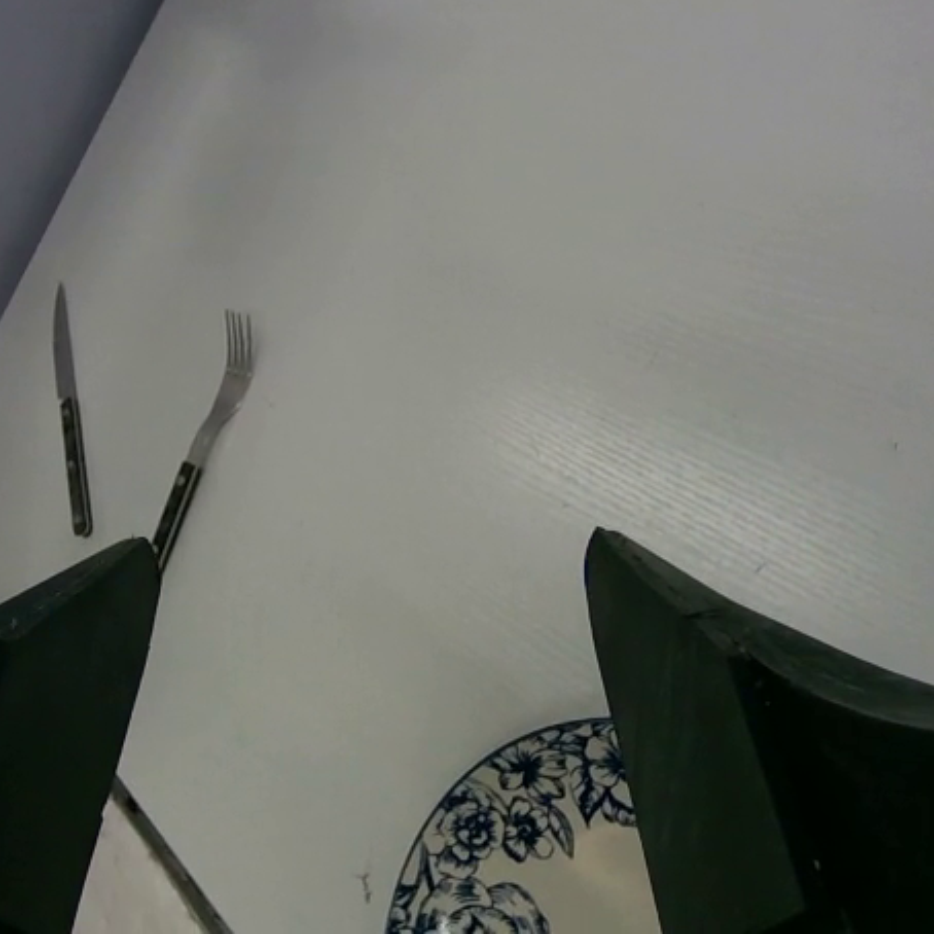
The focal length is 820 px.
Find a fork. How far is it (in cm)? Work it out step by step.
Position in the image: (237, 377)
Edges: (178, 533), (247, 318)
Size in pixels = sqrt((247 - 178)^2 + (533 - 318)^2) = 226 px
Real size ≈ 14.3 cm
Depth = focal length * real size / size in pixels = 820 * 14.3 / 226 = 51.9 cm
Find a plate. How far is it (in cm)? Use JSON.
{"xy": [529, 850], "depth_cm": 32.6}
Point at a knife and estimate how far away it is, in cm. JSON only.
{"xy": [77, 476], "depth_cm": 57.5}
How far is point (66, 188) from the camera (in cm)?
73.1
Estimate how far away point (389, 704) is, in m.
0.388
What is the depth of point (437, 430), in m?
0.413
